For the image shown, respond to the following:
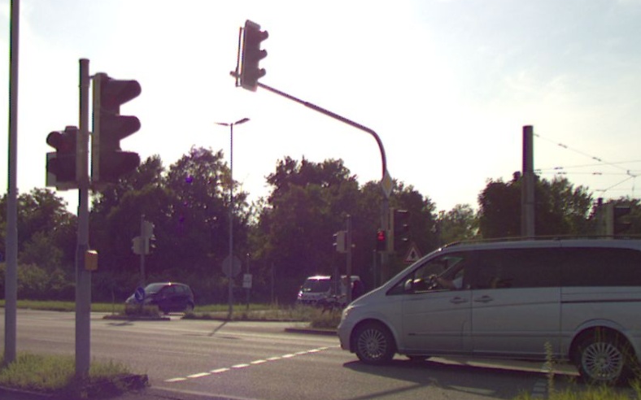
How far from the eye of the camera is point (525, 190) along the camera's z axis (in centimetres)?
4350

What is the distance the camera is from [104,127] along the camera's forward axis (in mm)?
8249

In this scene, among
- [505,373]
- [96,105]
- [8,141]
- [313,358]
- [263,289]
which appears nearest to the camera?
[96,105]

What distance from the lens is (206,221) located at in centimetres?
7775

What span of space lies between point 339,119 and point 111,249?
2034 inches

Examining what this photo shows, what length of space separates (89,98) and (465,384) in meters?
5.68

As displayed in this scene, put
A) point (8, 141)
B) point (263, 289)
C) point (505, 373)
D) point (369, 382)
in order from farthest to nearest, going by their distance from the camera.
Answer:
point (263, 289), point (505, 373), point (369, 382), point (8, 141)

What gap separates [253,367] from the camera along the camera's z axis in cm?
1174

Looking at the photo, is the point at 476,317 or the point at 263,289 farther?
the point at 263,289

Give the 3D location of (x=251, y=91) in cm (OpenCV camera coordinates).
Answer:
(-143, -216, 1676)

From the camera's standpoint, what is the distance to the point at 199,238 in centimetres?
6698

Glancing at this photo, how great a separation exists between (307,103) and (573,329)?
9.50m

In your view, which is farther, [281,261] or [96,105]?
[281,261]

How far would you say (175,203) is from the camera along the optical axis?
70.1m

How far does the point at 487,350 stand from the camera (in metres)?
11.9

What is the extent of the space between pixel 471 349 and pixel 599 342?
1658 mm

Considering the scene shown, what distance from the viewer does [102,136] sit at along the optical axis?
8.14m

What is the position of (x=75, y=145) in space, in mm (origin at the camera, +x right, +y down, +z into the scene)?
(-2507, -562, 8091)

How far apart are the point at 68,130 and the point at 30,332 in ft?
37.4

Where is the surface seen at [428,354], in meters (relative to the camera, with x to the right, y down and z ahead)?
(1.54, 2.22, 12.35)

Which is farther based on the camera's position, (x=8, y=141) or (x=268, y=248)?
(x=268, y=248)

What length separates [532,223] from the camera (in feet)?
142

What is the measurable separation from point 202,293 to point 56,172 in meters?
52.2
